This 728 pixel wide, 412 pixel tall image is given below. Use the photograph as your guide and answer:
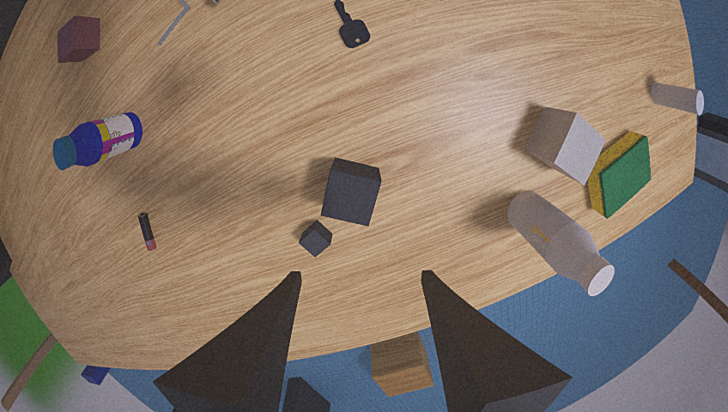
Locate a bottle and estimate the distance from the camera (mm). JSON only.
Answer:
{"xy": [560, 241], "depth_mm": 191}

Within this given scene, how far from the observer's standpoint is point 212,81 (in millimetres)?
224

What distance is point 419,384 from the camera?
4.455ft

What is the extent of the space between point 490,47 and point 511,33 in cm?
3.0

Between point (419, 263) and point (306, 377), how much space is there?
194.7cm

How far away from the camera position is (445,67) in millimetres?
224

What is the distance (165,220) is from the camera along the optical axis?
11.14 inches

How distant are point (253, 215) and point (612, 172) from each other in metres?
0.41

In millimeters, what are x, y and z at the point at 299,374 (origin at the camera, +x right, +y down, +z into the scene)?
(-478, 1243, 1740)

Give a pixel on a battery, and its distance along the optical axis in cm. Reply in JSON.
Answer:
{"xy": [147, 231], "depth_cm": 27.6}

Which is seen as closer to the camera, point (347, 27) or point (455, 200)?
point (347, 27)

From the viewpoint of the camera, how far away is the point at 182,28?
19.8 cm

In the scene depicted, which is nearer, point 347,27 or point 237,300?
point 347,27

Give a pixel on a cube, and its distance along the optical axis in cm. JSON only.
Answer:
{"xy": [316, 239], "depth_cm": 26.6}

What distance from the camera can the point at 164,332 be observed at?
0.37 metres

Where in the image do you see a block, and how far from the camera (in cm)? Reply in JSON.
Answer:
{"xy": [351, 191], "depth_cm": 22.6}

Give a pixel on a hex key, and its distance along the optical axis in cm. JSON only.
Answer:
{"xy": [176, 21], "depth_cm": 19.0}

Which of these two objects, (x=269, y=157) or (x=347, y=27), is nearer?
(x=347, y=27)

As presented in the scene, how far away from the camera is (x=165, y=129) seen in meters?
0.24

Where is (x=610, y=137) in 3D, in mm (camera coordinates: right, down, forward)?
(312, -86, 244)

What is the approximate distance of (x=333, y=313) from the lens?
13.29 inches
